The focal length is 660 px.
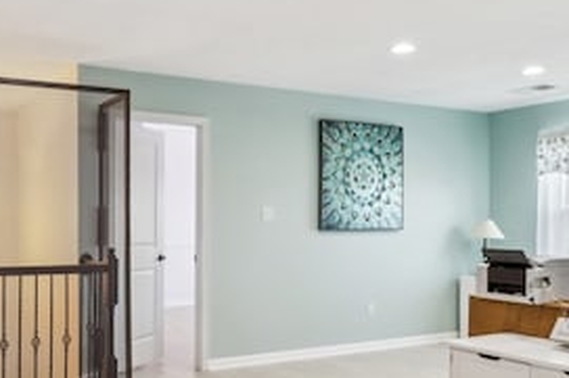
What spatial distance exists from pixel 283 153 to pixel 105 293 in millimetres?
2211

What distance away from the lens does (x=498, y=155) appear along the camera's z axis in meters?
7.50

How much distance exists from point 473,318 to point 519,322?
0.35 metres

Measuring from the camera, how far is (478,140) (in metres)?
7.56

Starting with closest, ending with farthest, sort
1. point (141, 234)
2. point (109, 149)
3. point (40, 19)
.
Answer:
point (40, 19)
point (109, 149)
point (141, 234)

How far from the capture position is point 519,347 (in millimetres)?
3522

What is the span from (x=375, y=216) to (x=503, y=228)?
1564mm

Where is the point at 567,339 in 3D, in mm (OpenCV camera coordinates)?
(1399, 765, 3484)

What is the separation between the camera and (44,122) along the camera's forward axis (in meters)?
6.05

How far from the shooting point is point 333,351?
624 cm

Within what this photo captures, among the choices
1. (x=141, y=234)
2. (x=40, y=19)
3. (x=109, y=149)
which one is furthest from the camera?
(x=141, y=234)

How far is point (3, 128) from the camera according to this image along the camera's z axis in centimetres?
690

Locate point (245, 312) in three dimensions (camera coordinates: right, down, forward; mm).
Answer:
(-352, 1083, 5724)

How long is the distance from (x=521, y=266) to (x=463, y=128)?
11.9 ft

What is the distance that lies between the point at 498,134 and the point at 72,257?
15.5 feet

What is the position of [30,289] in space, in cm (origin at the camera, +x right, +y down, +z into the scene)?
(-254, 100, 631)

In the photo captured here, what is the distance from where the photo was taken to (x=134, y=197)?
5.81 meters

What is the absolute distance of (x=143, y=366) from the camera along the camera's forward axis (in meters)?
5.63

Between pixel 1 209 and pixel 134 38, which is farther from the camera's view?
pixel 1 209

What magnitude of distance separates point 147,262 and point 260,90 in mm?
1854

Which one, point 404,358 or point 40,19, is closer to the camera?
point 40,19

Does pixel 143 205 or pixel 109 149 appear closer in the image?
pixel 109 149

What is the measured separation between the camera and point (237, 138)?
5783 mm
